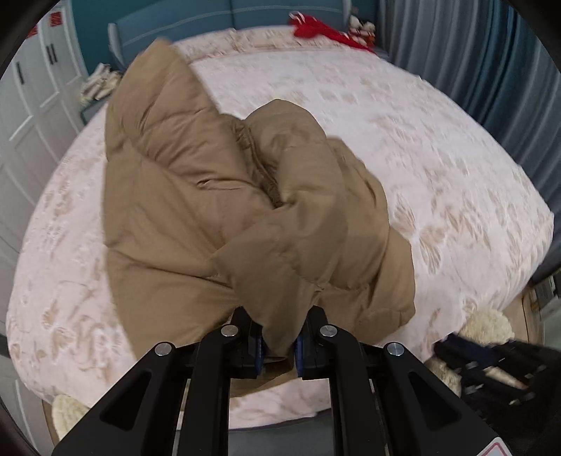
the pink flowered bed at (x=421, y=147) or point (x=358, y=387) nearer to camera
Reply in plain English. Weighing the pink flowered bed at (x=421, y=147) against point (x=358, y=387) for camera distance, the nearer is point (x=358, y=387).
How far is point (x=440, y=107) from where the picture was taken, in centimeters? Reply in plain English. Point (x=440, y=107) is at a depth of 55.3 centimeters.
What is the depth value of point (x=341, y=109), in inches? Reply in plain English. The camera is separated from point (x=341, y=109) by 18.3 inches.
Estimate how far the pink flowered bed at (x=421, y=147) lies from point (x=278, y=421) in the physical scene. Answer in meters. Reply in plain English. The distance of point (x=278, y=421) from the pink flowered bed at (x=421, y=147) is about 0.553 meters.
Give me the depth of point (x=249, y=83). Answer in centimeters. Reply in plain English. In this image, the depth of point (x=249, y=83) is roughly 58.9 centimeters.
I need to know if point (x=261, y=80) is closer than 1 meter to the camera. Yes.
